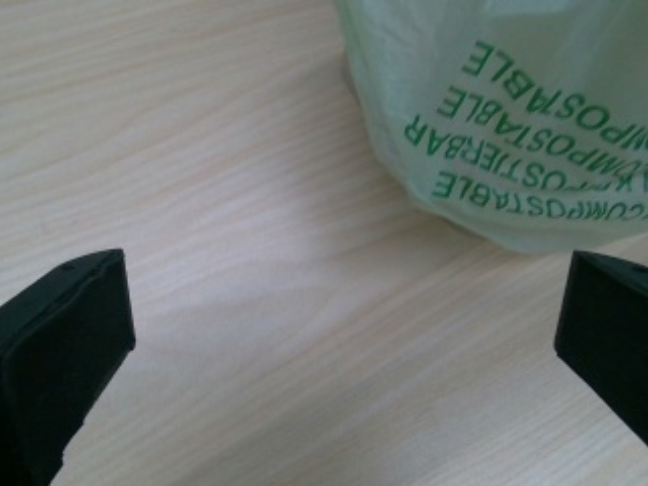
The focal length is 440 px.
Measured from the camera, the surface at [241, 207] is 20 cm away.
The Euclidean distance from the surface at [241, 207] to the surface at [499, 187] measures 11 cm.
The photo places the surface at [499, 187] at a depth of 15 cm.
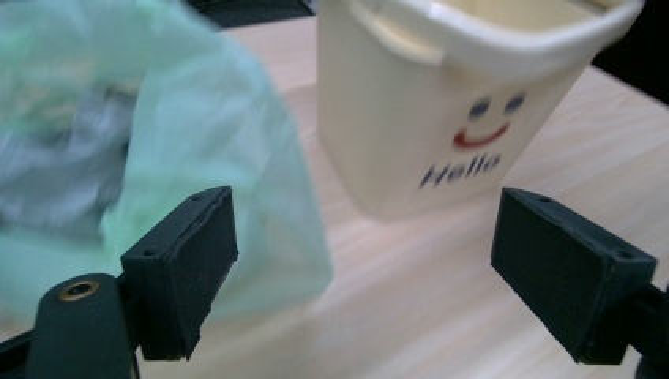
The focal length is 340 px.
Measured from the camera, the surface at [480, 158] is 26 cm away.
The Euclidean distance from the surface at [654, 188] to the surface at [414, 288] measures 28 cm.
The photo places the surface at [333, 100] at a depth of 27 cm.
